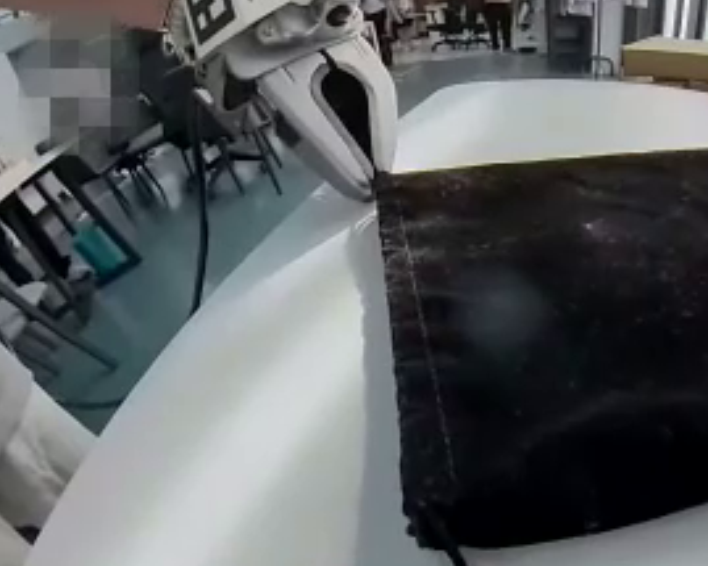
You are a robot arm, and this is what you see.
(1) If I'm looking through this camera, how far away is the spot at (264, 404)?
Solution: roughly 16.9 centimeters
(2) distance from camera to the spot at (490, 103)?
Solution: roughly 43.5 centimeters
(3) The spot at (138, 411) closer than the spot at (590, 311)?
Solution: no
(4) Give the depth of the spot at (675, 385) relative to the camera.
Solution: roughly 10.5 centimeters
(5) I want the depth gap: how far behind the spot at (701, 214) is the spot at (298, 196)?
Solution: roughly 249.8 centimeters
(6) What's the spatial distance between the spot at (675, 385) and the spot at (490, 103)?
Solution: roughly 41.2 centimeters
